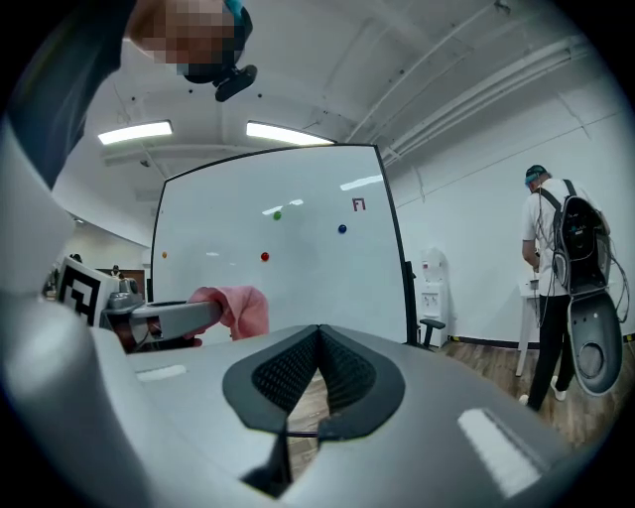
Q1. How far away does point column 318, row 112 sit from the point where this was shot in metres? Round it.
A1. About 2.0 metres.

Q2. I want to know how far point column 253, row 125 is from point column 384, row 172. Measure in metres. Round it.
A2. About 1.7 metres, straight-line.

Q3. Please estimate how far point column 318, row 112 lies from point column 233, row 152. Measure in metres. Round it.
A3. Estimated: 1.8 metres.

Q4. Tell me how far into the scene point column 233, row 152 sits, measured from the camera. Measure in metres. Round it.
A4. 2.5 metres.

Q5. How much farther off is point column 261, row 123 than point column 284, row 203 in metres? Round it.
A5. 0.8 metres, approximately.

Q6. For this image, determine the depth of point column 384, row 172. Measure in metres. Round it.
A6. About 0.6 metres.

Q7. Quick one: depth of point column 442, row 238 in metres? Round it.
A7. 1.8 metres or so.

